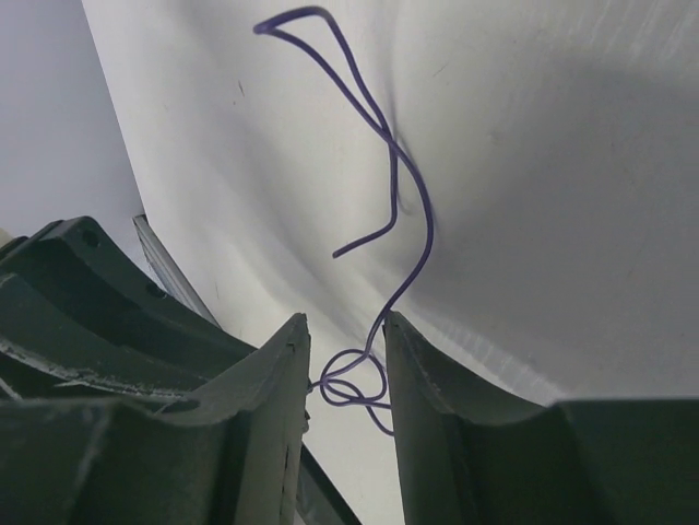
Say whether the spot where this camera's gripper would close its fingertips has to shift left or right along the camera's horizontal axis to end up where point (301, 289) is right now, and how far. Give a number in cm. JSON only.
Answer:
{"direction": "left", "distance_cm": 2.5}

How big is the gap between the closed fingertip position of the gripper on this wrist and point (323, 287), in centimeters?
5.9

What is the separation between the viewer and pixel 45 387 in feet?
0.464

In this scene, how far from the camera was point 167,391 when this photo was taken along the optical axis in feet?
0.506

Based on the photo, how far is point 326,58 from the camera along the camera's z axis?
0.454 ft

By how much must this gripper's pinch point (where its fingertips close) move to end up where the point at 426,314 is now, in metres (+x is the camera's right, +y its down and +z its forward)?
(0.028, -0.001, 0.001)

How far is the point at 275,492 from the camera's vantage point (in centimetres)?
8.7

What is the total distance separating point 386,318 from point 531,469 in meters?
0.124

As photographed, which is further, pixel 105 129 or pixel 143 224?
pixel 143 224

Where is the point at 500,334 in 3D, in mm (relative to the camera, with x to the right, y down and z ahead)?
(44, 19, 126)

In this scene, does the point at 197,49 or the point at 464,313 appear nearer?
the point at 464,313

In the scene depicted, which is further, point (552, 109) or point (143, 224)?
point (143, 224)

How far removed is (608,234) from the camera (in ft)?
0.293

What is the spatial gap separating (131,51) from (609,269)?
1.161ft

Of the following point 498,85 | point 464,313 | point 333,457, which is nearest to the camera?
point 498,85

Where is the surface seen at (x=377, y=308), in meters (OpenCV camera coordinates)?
(0.011, 0.017, 0.175)

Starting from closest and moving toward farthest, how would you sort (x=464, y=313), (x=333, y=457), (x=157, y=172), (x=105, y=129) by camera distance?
(x=464, y=313)
(x=333, y=457)
(x=157, y=172)
(x=105, y=129)

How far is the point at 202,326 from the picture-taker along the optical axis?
0.181 metres

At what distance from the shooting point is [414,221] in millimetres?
136

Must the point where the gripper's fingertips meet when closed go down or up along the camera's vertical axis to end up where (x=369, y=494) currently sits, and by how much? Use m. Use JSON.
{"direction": "down", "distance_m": 0.128}

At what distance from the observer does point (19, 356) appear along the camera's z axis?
130mm

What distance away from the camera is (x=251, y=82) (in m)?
0.184

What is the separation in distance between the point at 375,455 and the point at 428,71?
20.2cm

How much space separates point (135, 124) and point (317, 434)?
32.2cm

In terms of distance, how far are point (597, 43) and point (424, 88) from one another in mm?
44

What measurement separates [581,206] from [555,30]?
0.117ft

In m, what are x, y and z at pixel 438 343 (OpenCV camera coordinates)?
(0.031, 0.027, 0.151)
